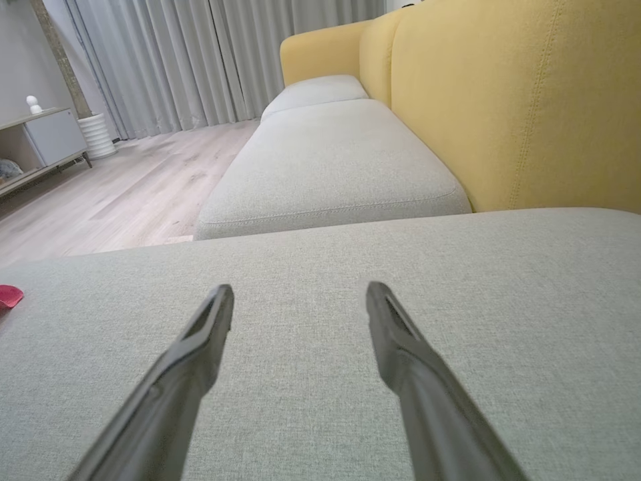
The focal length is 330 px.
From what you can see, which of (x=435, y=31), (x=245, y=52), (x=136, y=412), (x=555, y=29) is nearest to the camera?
(x=136, y=412)

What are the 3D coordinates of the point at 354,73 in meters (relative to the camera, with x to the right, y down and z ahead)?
(0.252, -1.273, 2.653)

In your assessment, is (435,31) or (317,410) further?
(435,31)

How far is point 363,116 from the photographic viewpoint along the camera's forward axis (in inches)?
45.14

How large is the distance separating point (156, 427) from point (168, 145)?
3429 millimetres

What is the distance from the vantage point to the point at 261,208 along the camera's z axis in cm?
65.0

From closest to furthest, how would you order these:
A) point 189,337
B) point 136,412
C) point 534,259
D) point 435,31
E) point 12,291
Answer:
point 136,412 → point 189,337 → point 534,259 → point 12,291 → point 435,31

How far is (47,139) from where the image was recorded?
229.8cm

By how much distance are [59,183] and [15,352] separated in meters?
2.828

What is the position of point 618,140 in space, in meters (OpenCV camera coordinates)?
(0.436, -0.146, 0.511)

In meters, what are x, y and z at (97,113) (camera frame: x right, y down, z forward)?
(-2.277, -1.303, 3.265)

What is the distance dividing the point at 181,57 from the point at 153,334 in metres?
3.830

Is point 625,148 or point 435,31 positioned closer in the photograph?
point 625,148

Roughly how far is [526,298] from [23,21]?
391.5cm

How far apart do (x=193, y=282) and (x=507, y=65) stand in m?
0.568

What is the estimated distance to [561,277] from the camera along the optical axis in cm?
32.7

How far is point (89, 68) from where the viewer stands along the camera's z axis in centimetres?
335.3

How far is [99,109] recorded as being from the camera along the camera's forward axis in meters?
3.405

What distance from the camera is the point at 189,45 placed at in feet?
10.855

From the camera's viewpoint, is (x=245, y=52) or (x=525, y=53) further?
(x=245, y=52)

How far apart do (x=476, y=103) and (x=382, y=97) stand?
1079 mm

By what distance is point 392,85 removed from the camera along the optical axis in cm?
150.0

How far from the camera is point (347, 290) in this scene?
33.4 cm
